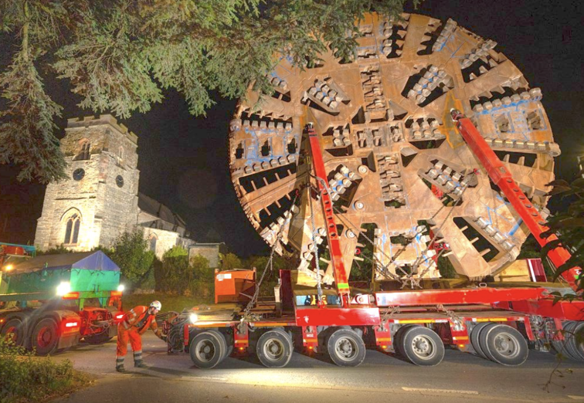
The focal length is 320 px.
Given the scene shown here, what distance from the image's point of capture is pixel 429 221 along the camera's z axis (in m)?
9.74

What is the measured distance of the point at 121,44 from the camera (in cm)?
709

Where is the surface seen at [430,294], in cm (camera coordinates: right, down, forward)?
(319, 214, 725)

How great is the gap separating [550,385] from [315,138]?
7699 mm

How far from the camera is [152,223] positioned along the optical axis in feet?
132

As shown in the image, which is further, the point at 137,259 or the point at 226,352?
the point at 137,259

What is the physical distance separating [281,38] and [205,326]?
7073 mm

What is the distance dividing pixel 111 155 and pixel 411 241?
36.2 m

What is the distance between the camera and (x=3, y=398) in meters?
4.18

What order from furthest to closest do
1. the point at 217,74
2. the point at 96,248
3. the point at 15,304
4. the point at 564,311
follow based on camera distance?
1. the point at 96,248
2. the point at 15,304
3. the point at 217,74
4. the point at 564,311

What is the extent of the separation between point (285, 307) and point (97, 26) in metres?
8.31

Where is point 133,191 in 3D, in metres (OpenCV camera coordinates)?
(-19.62, -1.23, 39.03)

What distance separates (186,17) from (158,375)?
7.47 m

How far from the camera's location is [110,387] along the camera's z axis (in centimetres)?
534

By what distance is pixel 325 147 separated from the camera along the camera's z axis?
35.1ft

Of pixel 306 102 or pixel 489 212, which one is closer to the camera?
pixel 489 212

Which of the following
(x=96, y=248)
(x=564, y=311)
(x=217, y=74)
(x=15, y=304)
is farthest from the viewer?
(x=96, y=248)

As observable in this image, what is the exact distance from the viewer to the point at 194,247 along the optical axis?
138 ft

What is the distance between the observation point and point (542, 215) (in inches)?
366

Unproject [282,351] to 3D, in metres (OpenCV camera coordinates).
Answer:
(-0.20, 3.41, 7.18)

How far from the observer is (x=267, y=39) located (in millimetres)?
7590

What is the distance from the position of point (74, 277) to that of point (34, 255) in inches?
153

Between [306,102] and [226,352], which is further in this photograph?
[306,102]
